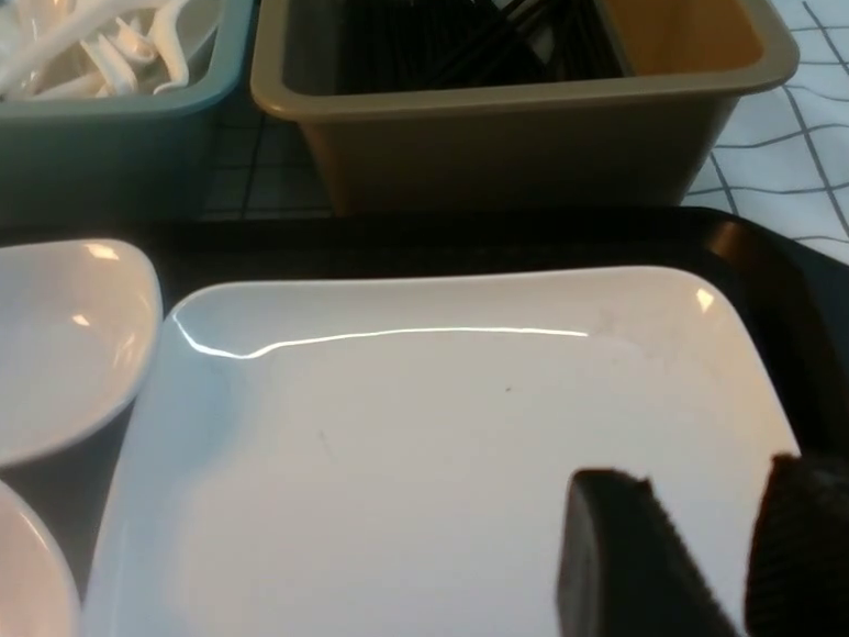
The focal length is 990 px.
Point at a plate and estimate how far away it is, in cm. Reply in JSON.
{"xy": [372, 417], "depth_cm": 41.3}
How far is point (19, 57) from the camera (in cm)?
56.0
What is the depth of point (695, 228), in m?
0.468
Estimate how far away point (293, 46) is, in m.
0.496
